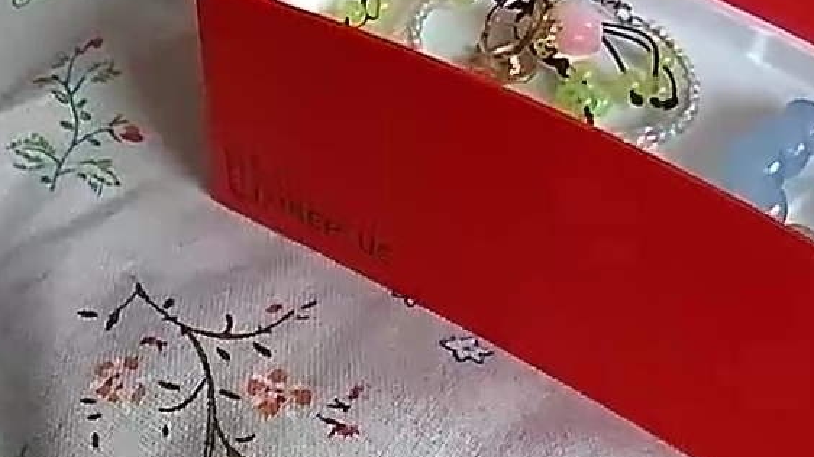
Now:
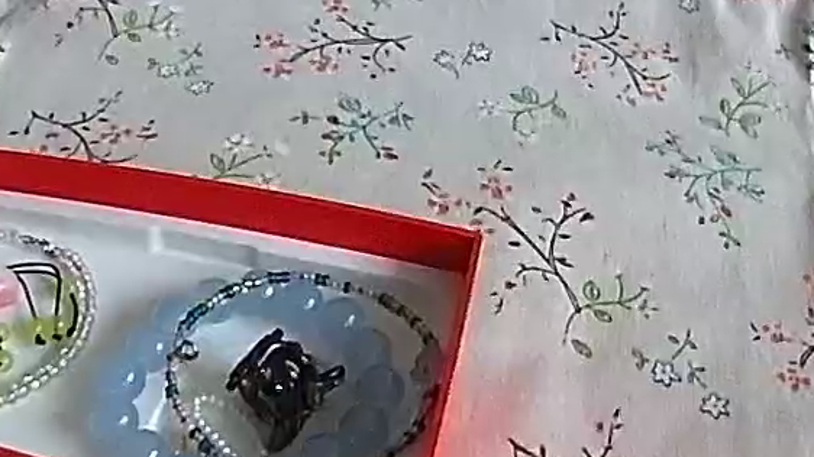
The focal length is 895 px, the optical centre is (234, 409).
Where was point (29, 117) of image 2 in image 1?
out of view
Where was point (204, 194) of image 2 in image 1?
out of view
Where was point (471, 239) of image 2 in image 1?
out of view
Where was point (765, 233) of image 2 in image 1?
out of view
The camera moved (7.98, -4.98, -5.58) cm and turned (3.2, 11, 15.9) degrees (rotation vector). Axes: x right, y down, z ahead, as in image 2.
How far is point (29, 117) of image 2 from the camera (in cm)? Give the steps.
In image 1: out of view, so can't triangulate
Estimated depth ~ 32.8 cm
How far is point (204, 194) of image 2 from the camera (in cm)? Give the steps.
In image 1: out of view, so can't triangulate
Estimated depth ~ 23.1 cm
